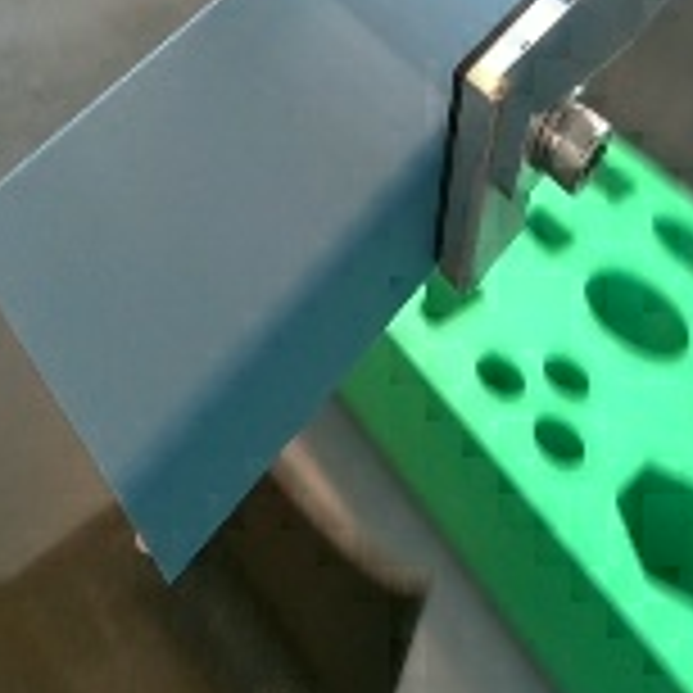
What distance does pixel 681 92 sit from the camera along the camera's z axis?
518 millimetres

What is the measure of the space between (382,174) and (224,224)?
0.96 inches

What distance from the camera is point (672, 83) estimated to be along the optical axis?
1.712 ft

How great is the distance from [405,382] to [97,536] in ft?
0.43

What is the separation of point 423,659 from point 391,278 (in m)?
0.19

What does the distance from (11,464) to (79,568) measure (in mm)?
54

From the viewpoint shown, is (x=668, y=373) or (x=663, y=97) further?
(x=663, y=97)

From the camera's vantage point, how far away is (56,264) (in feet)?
0.33

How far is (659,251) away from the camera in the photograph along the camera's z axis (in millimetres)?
383

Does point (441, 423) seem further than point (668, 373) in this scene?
No

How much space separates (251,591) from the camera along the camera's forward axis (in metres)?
0.27

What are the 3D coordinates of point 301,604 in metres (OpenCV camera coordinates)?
(-0.016, 0.068, 0.255)

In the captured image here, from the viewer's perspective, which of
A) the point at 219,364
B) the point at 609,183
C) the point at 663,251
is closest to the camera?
the point at 219,364

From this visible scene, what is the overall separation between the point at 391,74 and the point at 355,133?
1.2 cm

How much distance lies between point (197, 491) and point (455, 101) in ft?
0.19

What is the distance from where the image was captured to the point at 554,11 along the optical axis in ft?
0.35

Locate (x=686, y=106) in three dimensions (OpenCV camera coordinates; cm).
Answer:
(25.4, -13.5, 51.8)

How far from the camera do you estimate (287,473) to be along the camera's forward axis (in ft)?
0.81

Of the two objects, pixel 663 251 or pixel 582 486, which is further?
pixel 663 251

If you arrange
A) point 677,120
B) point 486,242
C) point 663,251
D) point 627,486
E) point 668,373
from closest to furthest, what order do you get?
point 486,242 → point 627,486 → point 668,373 → point 663,251 → point 677,120

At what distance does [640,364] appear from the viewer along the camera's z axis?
32.4 centimetres

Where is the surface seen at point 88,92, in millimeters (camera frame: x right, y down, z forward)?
(-153, -113, 410)

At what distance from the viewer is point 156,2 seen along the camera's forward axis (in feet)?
1.46
